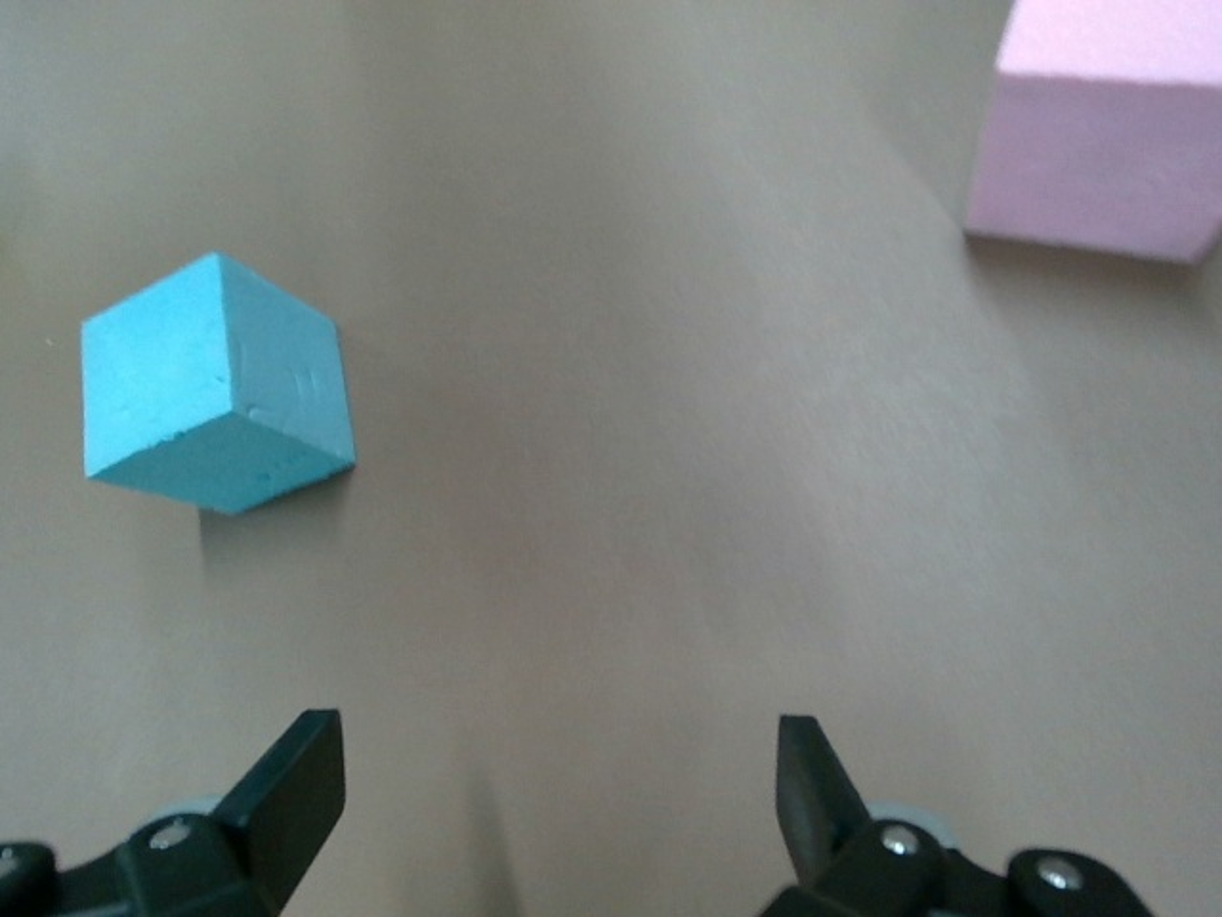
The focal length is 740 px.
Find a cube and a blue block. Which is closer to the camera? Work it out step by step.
Cube: at (1100, 142), depth ≈ 17.1 cm
Blue block: at (210, 371), depth ≈ 22.6 cm
Compare the depths: 17.1 < 22.6
Closer to the camera: cube
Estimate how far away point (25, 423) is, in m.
0.34
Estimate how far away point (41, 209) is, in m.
0.38
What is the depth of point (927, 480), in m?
0.21
